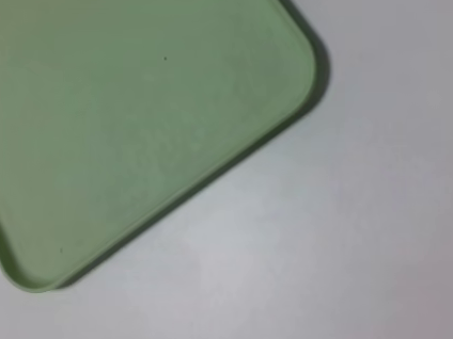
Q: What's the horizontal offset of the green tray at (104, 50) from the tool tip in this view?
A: My estimate is 6.8cm to the left.
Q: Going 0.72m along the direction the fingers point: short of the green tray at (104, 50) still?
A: no
